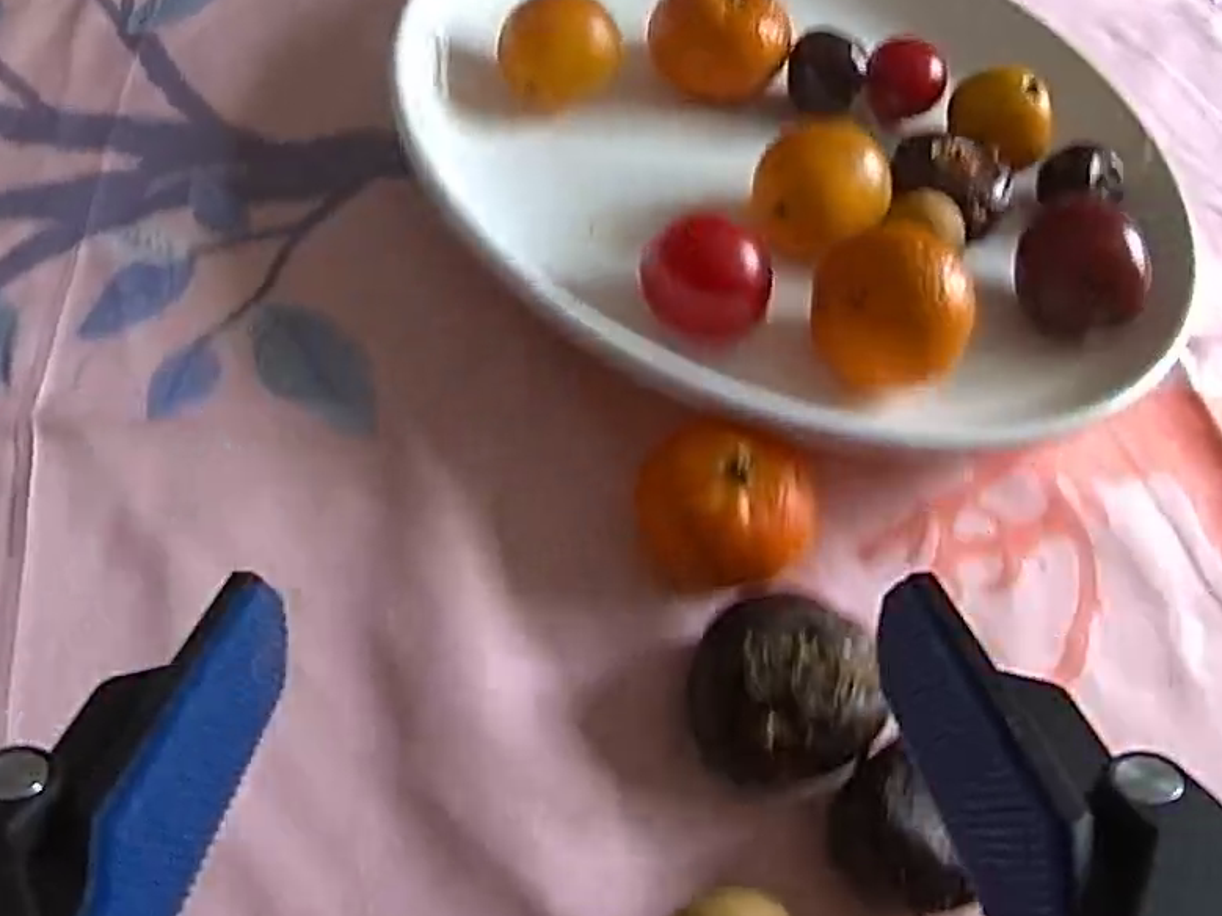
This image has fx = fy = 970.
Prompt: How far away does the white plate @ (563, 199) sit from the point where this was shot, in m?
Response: 0.265

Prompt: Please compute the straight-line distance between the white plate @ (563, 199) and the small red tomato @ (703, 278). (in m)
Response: 0.061

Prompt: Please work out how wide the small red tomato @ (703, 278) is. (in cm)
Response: 3.1

